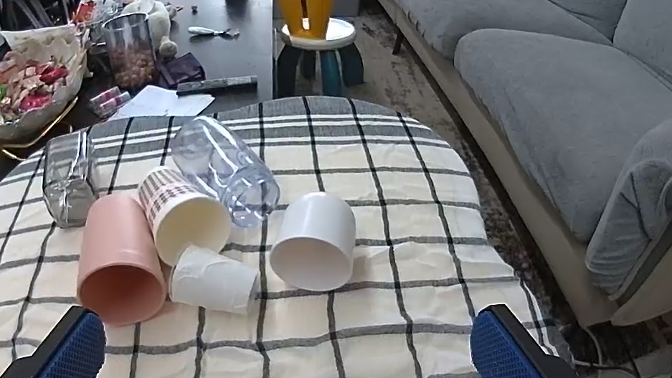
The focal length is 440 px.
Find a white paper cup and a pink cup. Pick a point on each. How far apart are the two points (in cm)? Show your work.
White paper cup: at (310, 254), depth ≈ 34.1 cm
Pink cup: at (128, 258), depth ≈ 31.2 cm
Offset in the image plane ≈ 13.7 cm
Depth offset = 34.1 − 31.2 = 2.9 cm
Total distance = √(offset in the image plane² + depth offset²) = √(13.7² + 2.9²) = 14.0 cm
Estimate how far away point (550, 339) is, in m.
0.305
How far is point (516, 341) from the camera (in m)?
0.084
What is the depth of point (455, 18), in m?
1.136
